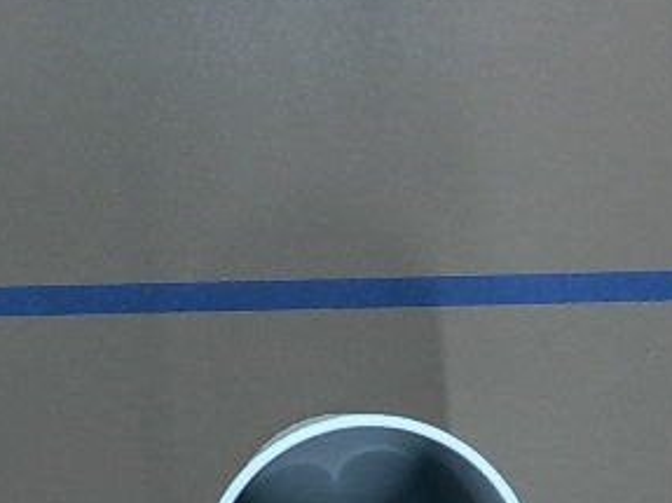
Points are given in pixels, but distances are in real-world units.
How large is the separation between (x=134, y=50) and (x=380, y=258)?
0.11m

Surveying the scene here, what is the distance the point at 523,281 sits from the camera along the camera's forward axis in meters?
0.37

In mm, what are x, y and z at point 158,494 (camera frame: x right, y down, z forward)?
(-60, 82, 356)

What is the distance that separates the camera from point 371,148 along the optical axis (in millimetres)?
371

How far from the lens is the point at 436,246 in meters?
0.37

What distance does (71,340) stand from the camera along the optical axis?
359mm

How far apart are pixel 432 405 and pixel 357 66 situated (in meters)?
0.12

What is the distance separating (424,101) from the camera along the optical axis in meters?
0.37

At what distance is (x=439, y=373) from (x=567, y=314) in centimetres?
4.7

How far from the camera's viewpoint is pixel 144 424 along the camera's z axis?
0.36 metres

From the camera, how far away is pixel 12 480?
1.159ft

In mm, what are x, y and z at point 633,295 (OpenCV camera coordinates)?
(99, 15, 371)

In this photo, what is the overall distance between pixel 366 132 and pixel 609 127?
82 mm

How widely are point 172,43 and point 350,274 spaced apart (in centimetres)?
9.9

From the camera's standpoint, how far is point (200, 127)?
0.37 m

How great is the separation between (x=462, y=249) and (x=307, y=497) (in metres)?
0.10

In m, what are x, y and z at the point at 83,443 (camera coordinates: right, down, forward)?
(-0.085, 0.065, 0.356)

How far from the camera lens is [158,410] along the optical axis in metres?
0.36

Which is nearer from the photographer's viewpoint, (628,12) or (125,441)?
(125,441)
